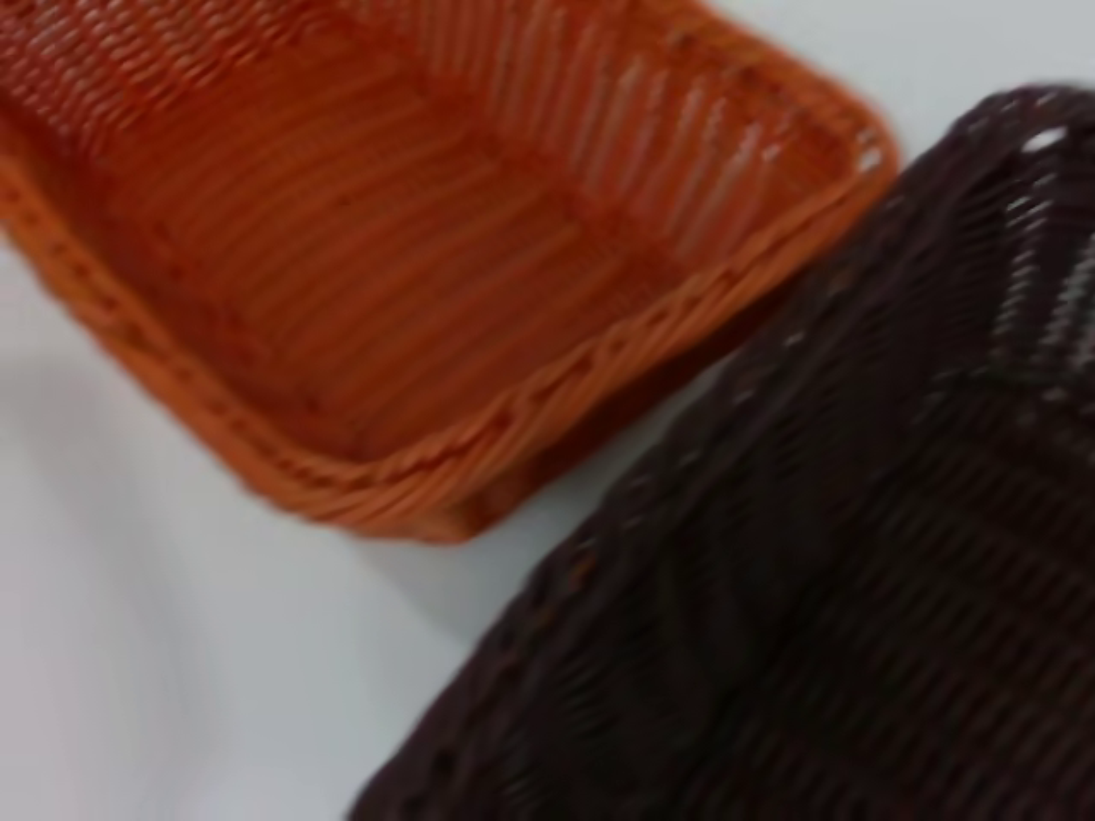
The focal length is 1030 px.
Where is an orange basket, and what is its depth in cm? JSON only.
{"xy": [411, 221], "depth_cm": 36.5}
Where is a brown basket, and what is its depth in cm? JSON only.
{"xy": [820, 563], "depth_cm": 27.0}
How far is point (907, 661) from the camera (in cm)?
25.8
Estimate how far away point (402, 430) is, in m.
0.317
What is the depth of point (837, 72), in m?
0.426
